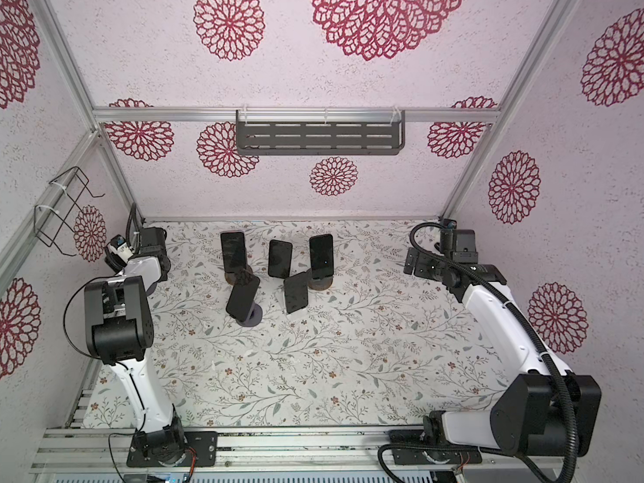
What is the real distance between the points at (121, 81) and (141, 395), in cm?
80.7
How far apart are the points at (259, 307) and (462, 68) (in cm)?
87.3
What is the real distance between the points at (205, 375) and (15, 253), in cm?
51.7
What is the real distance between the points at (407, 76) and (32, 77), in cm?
92.8
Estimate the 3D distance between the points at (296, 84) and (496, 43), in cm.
51.5
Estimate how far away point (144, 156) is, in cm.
107.4
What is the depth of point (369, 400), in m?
0.83
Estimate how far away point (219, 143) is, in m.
1.04
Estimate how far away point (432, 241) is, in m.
1.18
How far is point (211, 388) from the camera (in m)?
0.85
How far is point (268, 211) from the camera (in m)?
1.26
